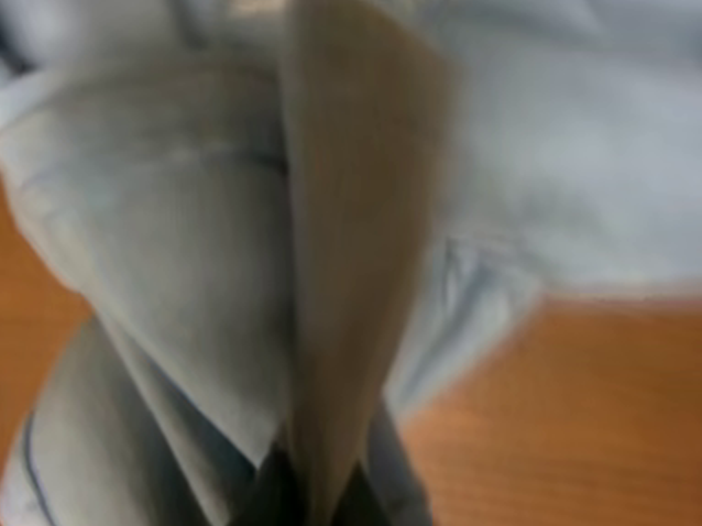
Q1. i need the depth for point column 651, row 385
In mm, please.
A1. I'd say 236 mm.

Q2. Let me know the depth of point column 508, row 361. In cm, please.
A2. Approximately 23.9 cm.

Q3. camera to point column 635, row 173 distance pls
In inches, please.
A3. It's roughly 8.5 in from the lens.

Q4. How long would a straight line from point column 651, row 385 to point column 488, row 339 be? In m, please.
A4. approx 0.064 m

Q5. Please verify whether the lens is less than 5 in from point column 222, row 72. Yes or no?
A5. No.

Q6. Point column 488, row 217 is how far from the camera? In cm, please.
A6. It's about 22.6 cm away.

